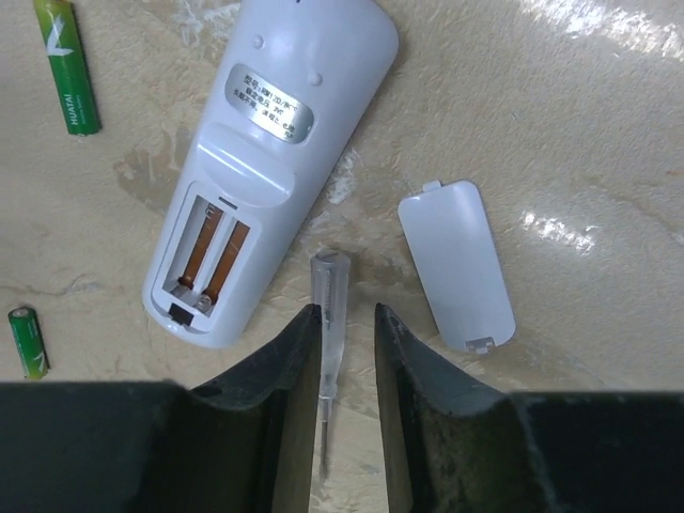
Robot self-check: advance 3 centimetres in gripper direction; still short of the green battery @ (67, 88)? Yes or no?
yes
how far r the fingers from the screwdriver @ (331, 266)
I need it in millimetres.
Estimated at 18 millimetres.
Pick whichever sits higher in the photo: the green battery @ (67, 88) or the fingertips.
The green battery @ (67, 88) is higher in the photo.
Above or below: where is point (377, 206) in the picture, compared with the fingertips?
In the picture, point (377, 206) is above the fingertips.
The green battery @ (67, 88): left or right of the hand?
Left for the green battery @ (67, 88).
